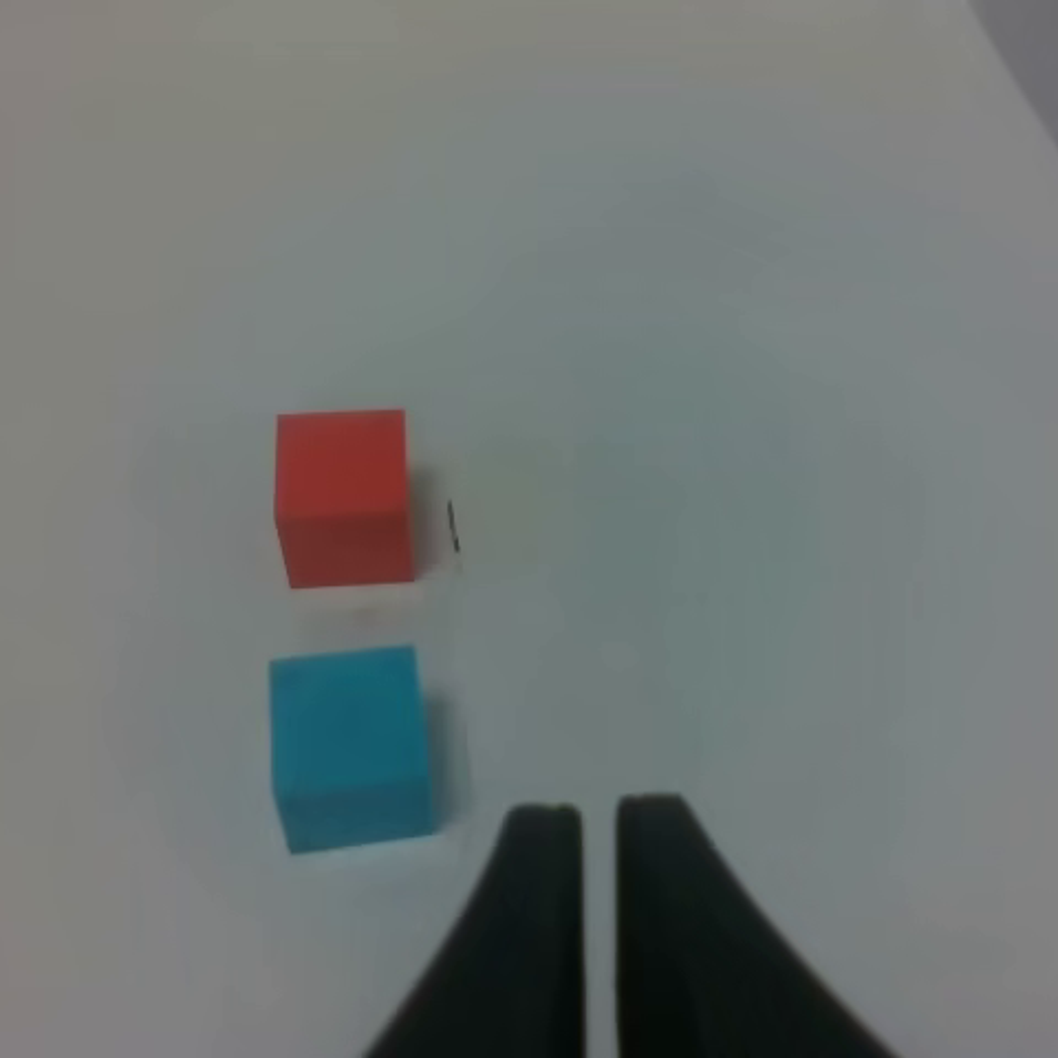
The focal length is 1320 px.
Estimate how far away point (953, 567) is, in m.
0.42
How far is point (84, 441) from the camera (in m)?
0.45
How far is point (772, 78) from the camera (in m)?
0.59
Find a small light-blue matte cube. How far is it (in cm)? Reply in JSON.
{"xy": [344, 710], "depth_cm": 35.2}
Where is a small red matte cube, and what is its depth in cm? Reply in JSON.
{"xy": [340, 486], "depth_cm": 39.3}
